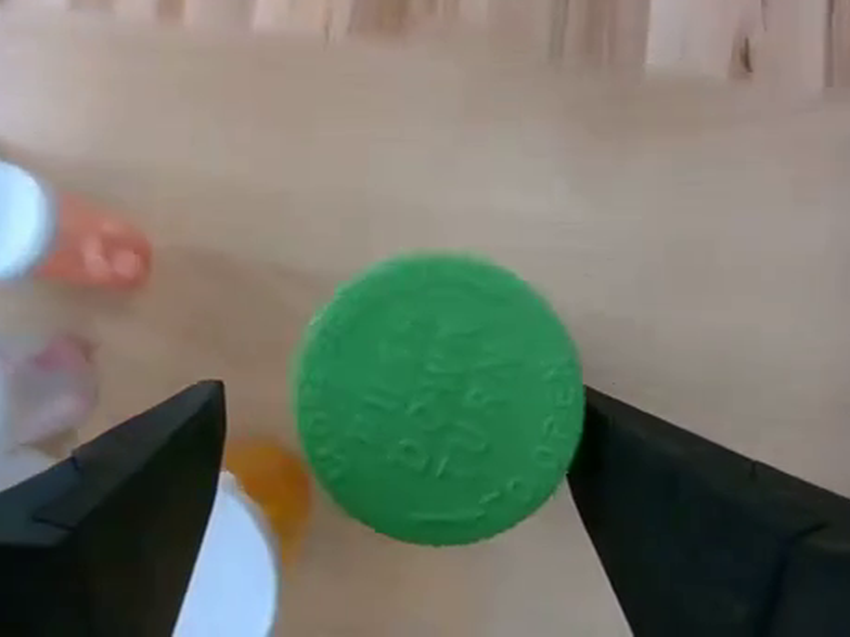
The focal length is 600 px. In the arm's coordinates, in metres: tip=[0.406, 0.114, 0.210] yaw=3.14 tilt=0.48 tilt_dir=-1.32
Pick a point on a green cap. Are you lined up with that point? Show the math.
Green cap: at (438, 424)
Spot straight below the gripper: (404, 412)
Gap right in the image ~ 0.006 m
Gap up in the image ~ 0.000 m
Image right, in the arm's axes = (cos(yaw), sin(yaw)) = (cos(3.14), sin(3.14)) = (-1.000, 0.002)
Image up, in the arm's axes = (-sin(yaw), cos(yaw)) = (-0.002, -1.000)
Move = gap right * image right + gap up * image up = 0.006 * (-1.000, 0.002) + 0.000 * (-0.002, -1.000) = (-0.006, 0.000) m
Target = tip + move = (0.406, 0.114) + (-0.006, 0.000) = (0.400, 0.114) m
Distance to move = sqrt((-0.006)**2 + 0.000**2) = 0.006 m
Lined up (within 0.02 m)? 0.006 < 0.02, so yes
